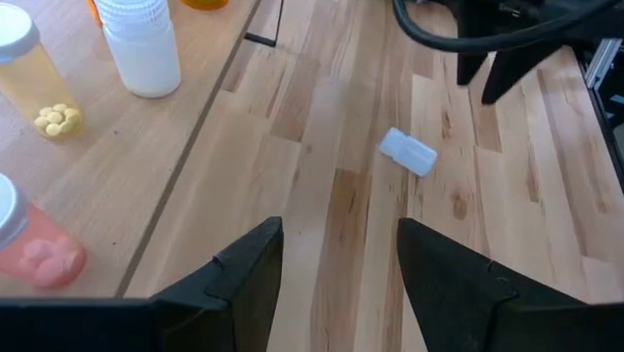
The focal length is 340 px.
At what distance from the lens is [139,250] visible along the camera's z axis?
0.532 ft

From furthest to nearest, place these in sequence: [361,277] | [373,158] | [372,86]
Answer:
[372,86]
[373,158]
[361,277]

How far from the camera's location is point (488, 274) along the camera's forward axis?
0.221ft

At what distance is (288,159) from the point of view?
1.226ft

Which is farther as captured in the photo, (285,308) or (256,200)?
(256,200)

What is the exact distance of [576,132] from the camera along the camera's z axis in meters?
0.498

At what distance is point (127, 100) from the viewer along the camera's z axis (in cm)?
19.5

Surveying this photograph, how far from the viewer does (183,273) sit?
296mm

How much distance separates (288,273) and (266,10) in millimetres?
376

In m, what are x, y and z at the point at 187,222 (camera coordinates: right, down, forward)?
(-0.118, 0.044, 0.318)

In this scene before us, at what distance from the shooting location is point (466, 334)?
0.067 meters

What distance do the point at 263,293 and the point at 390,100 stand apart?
0.409m

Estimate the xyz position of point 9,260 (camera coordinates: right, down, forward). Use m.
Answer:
(-0.102, 0.029, 0.114)

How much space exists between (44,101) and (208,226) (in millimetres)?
183

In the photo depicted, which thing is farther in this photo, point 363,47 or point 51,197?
point 363,47

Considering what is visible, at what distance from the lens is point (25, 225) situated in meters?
0.105

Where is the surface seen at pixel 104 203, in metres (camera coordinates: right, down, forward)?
(-0.102, 0.014, 0.165)

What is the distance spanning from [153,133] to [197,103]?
0.032 metres

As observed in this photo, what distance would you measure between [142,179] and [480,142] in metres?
0.420

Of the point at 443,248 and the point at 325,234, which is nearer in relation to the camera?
the point at 443,248

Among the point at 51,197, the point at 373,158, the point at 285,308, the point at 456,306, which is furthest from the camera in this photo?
the point at 373,158

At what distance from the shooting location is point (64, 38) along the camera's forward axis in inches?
8.09
